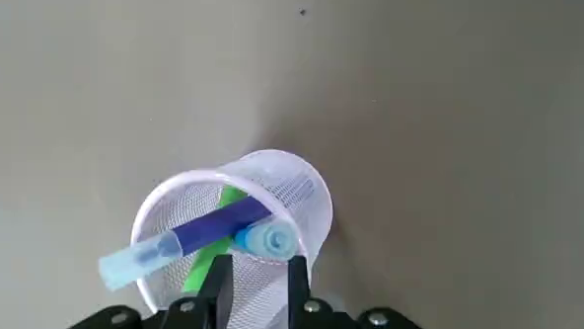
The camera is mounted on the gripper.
Getting the fingertips onto the light-blue pen at 270,240 requires moving 3 millimetres right, 3 millimetres up and 32 millimetres forward.
Aligning the claw with the pink cup at 298,179 in the gripper frame takes 17 millimetres right and 26 millimetres up.
The range from the camera to the pink cup at 298,179 is 221 millimetres.
